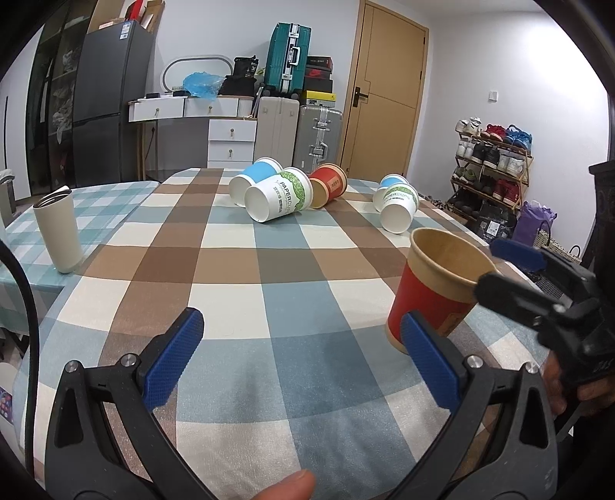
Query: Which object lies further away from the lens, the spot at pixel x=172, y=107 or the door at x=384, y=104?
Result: The door at x=384, y=104
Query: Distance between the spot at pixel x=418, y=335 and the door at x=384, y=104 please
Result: Approx. 2.90 meters
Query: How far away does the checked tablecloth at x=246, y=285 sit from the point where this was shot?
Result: Approx. 0.23 meters
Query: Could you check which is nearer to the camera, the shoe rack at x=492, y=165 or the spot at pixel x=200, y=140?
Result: The shoe rack at x=492, y=165
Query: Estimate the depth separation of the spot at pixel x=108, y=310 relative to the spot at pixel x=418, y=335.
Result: Approx. 0.08 meters
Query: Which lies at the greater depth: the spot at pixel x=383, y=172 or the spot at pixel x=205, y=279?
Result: The spot at pixel x=383, y=172
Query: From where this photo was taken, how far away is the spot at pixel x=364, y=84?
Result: Approx. 2.15 meters
